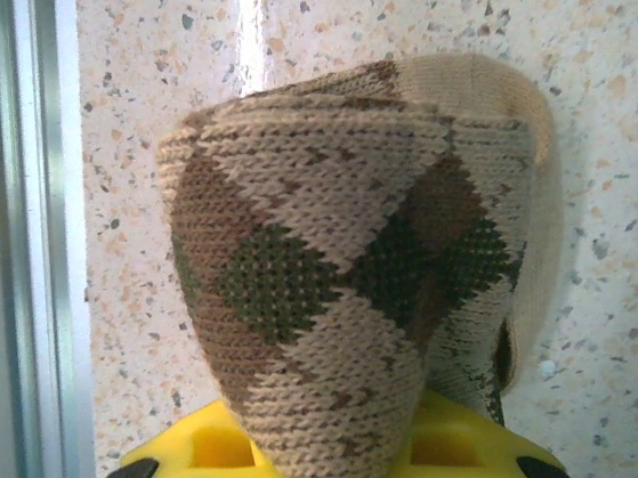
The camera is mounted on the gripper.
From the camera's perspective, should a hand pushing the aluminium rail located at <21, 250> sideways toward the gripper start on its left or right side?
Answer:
Left
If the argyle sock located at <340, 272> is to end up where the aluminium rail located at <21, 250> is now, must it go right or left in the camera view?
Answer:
Left
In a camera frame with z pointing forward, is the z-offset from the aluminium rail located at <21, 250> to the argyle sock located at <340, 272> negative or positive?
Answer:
Negative
